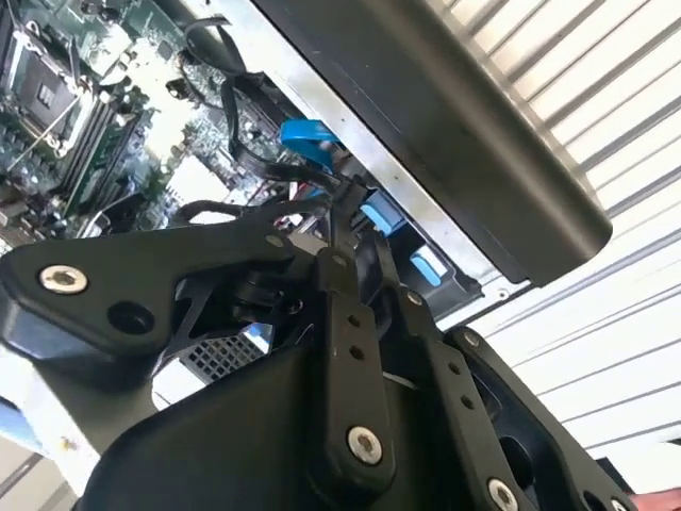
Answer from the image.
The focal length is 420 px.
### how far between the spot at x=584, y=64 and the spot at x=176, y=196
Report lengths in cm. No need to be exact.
About 33 cm

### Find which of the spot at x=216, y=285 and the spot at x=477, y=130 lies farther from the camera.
The spot at x=477, y=130

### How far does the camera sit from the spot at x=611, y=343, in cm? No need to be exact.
About 33 cm

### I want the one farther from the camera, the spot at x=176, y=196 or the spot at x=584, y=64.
The spot at x=176, y=196

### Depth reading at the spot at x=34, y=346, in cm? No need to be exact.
About 7 cm

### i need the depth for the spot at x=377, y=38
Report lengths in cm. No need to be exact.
About 14 cm

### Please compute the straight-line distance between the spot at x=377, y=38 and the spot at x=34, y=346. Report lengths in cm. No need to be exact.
About 13 cm

